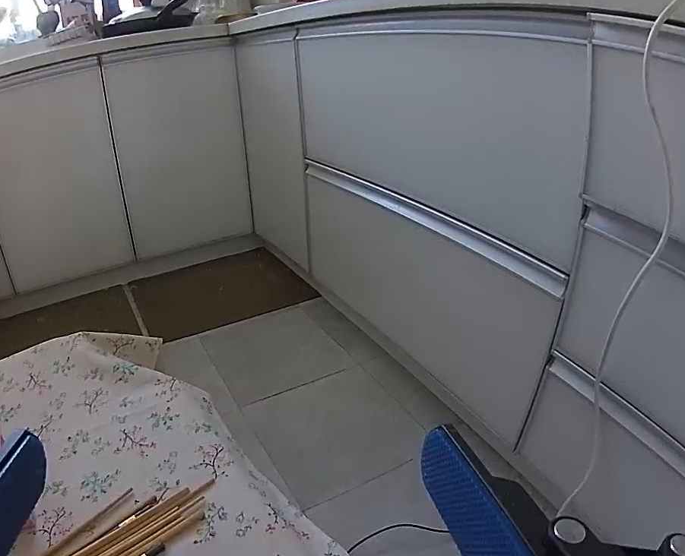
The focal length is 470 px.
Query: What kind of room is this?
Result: It looks like a kitchen, with pale cabinets under a countertop and a tiled floor.
Query: The chopsticks at (x=98, y=554) are how far from point (x=70, y=327) in m? Answer in a sentence.
Result: The 3D distance between point (x=70, y=327) and the chopsticks at (x=98, y=554) comes to 0.98 m.
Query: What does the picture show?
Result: Several thin wooden sticks lie on a floral cloth between two blue gripper fingers, with pale cabinets and drawers, a tiled floor and a hanging white cable beyond.
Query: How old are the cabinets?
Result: The photo can't show how old the cabinets are.
Query: distance from camera to point (x=531, y=417) in m? Answer in a sentence.
Result: The distance from the camera to point (x=531, y=417) comes out to 0.68 m.
Query: Give me the range from the camera to the chopsticks at (x=98, y=554). Report lengths in m. Answer in a sentence.
Result: The z-distance from the camera to the chopsticks at (x=98, y=554) is 0.35 m.
Query: Estimate how far from the lens point (x=115, y=278) is. Report lengths in m. Answer in a sentence.
Result: The distance from the camera to point (x=115, y=278) comes out to 1.36 m.
